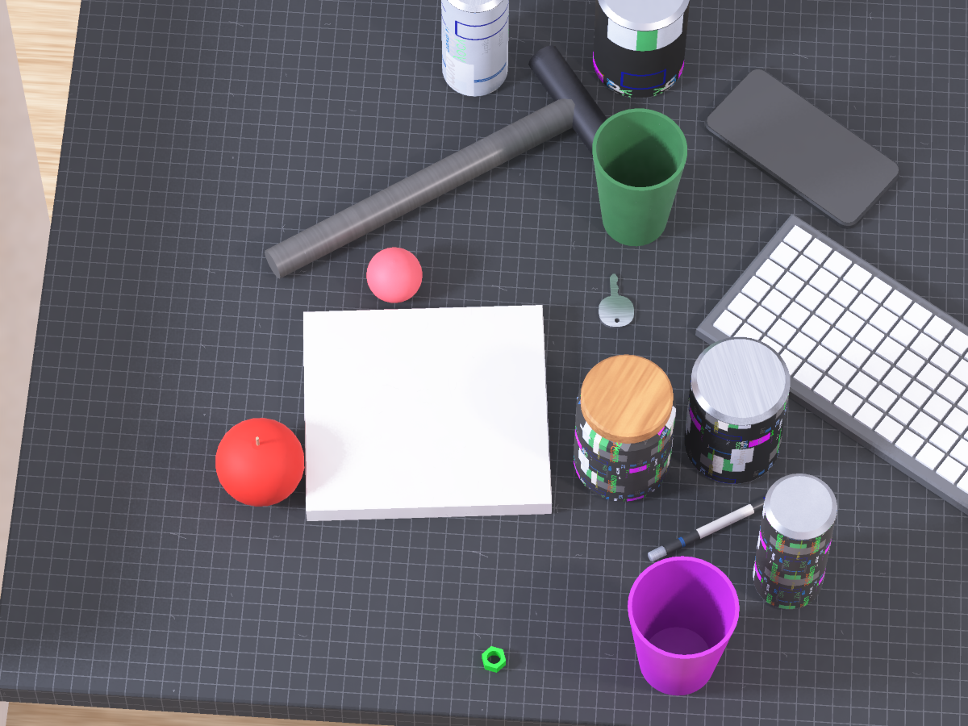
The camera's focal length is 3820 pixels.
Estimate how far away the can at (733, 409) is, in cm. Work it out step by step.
Actual size ≈ 7.3 cm
Opposite edges: (688, 402), (784, 418)
Apparent size = sqrt((784 - 688)^2 + (418 - 402)^2) = 97 px
Distance = focal length * actual size / apparent size = 3820 * 7.3 / 97 = 287.5 cm
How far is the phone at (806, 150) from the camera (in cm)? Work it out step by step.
Actual size ≈ 15.3 cm
Opposite edges: (726, 94), (878, 201)
Apparent size = sqrt((878 - 726)^2 + (201 - 94)^2) = 186 px
Distance = focal length * actual size / apparent size = 3820 * 15.3 / 186 = 314.2 cm
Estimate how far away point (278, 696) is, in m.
2.841
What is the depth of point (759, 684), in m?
2.847
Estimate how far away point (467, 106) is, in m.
3.077
